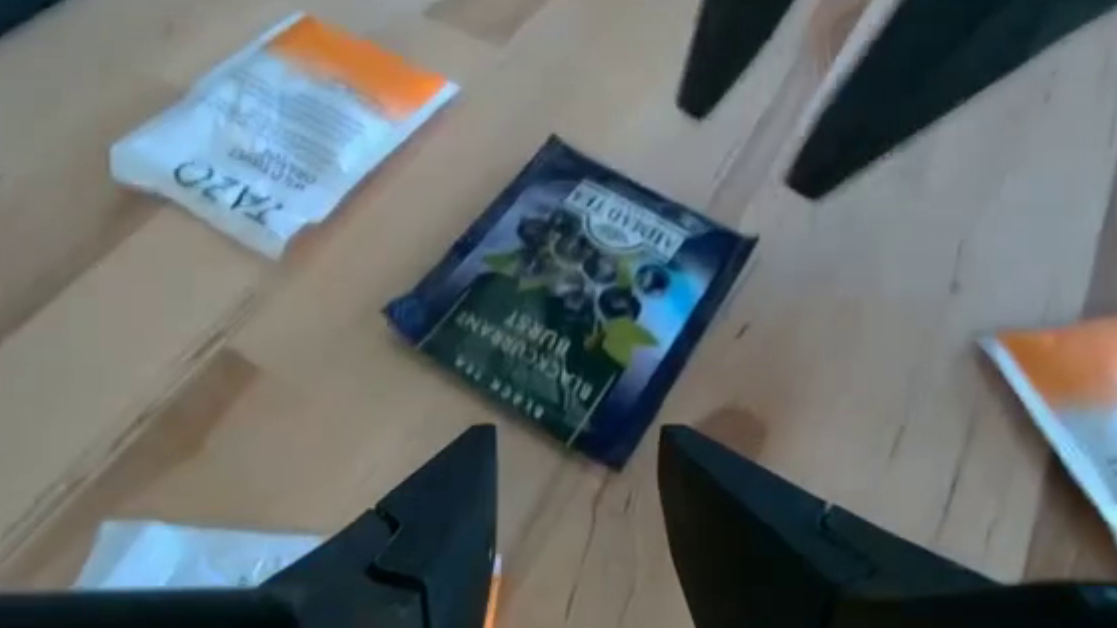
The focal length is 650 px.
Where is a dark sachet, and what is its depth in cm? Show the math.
Position in the image: (562, 307)
Edges: (471, 228), (686, 357)
Apparent size = √((686 - 471)² + (357 - 228)²) = 251 px
True size ≈ 6.3 cm
Depth = focal length · true size / apparent size = 650 · 6.3 / 251 = 16.3 cm
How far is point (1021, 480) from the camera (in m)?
0.144
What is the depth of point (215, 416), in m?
0.144
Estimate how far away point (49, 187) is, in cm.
17.5
